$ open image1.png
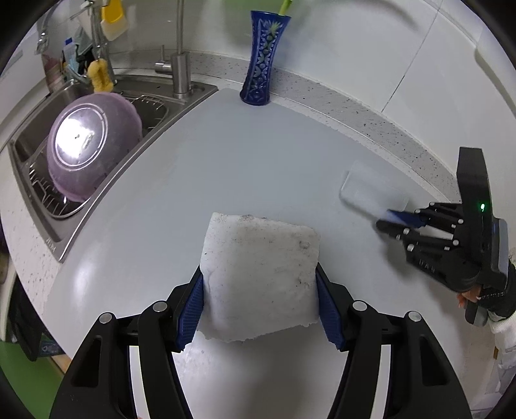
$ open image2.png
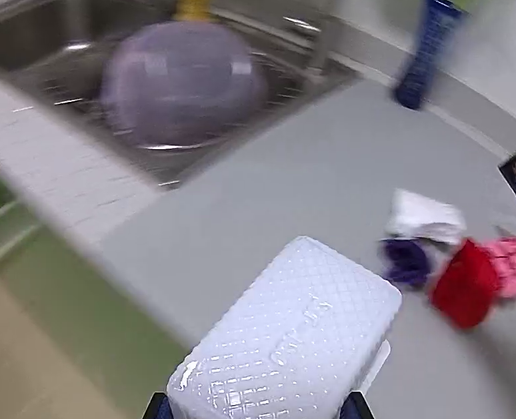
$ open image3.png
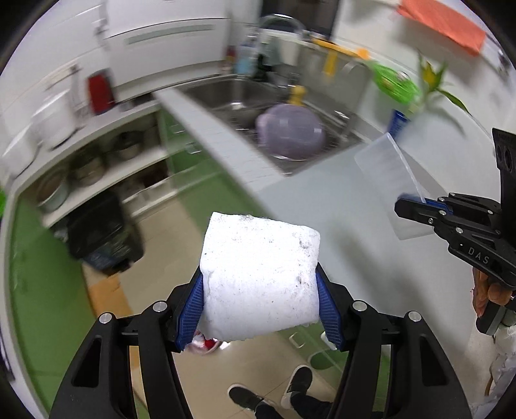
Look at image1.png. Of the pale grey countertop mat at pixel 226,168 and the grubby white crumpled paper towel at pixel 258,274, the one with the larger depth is the pale grey countertop mat.
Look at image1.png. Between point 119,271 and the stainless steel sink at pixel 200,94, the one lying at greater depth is the stainless steel sink at pixel 200,94.
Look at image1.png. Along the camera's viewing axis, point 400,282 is 20.7 cm out.
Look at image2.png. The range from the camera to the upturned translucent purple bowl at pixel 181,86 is 45.8 cm.
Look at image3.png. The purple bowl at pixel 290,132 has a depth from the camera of 50.0 cm.
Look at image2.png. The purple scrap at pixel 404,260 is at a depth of 32.9 cm.
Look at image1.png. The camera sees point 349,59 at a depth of 22.9 cm.
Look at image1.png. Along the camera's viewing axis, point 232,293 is 9.4 cm out.
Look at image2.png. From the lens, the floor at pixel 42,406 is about 92.4 cm away.
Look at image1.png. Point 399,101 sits 24.5 cm from the camera.
